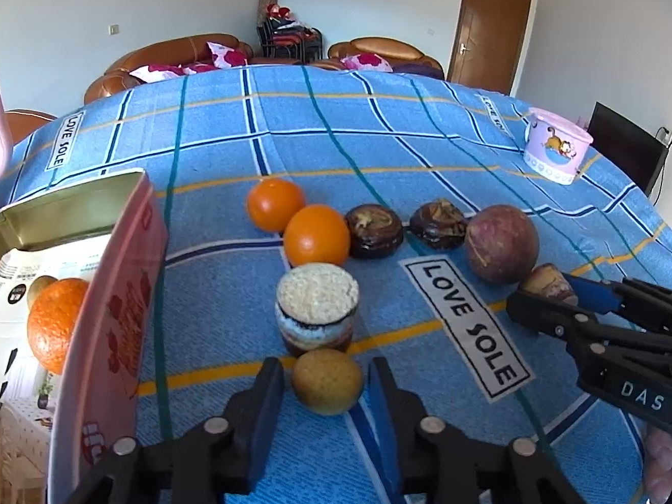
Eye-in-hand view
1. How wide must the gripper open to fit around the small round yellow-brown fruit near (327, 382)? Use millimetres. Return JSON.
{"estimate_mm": 27}
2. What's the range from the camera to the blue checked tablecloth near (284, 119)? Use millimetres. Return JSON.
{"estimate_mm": 292}
